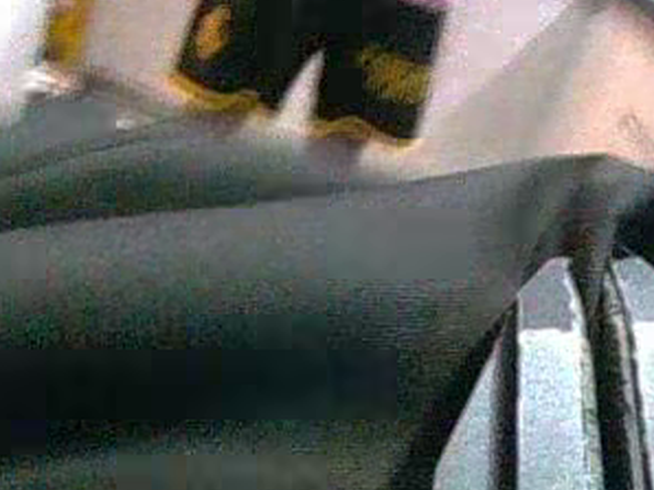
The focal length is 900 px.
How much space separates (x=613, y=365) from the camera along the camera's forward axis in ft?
0.253

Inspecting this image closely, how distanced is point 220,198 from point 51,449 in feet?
0.118

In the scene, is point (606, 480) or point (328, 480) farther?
point (328, 480)

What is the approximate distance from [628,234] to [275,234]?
1.66 inches

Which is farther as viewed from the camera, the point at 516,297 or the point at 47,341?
the point at 47,341

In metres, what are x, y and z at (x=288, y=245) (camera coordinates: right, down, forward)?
(-0.004, 0.000, 0.108)

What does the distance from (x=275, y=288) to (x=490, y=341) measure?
1.00 inches

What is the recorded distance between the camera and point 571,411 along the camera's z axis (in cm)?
7.2

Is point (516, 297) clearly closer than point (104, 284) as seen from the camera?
Yes

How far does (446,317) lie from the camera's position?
0.336ft

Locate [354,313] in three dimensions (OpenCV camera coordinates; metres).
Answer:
(0.003, 0.008, 0.103)

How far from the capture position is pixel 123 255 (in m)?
0.123

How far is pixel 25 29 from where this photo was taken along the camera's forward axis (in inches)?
40.07

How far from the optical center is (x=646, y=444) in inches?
2.68

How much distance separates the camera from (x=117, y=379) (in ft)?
0.380

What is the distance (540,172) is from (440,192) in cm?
1.3

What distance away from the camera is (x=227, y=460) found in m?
0.104

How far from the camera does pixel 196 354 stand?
0.367ft

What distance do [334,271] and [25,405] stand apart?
38 millimetres

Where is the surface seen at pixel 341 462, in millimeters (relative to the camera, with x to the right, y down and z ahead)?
(2, 24, 103)
